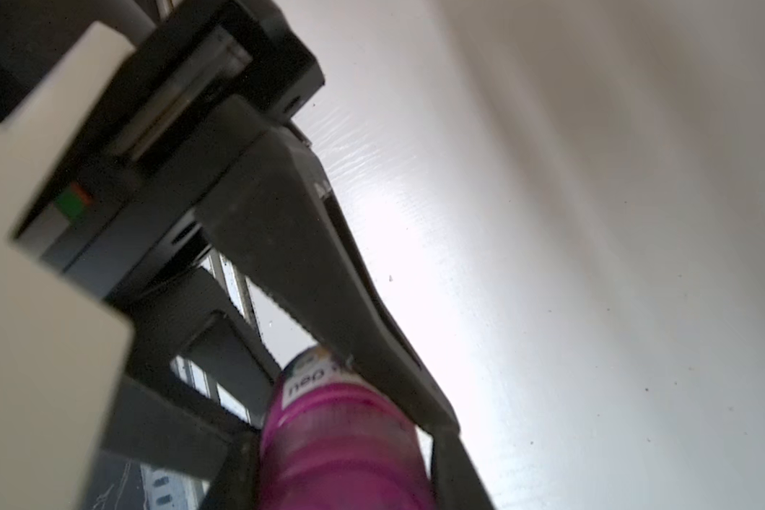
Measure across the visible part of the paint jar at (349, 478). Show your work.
True size ≈ 3.0 cm
Edges: (260, 471), (430, 486)
Size in the image = √((430 - 260)² + (486 - 471)²) = 171 px
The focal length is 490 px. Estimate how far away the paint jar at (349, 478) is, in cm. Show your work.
Depth = focal length × true size / size in the image = 490 × 3.0 / 171 = 8.6 cm
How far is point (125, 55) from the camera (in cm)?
8.8
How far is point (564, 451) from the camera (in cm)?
21.2
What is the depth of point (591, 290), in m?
0.212
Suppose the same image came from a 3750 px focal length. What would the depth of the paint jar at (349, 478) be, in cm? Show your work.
Depth = focal length × true size / size in the image = 3750 × 3.0 / 171 = 65.8 cm
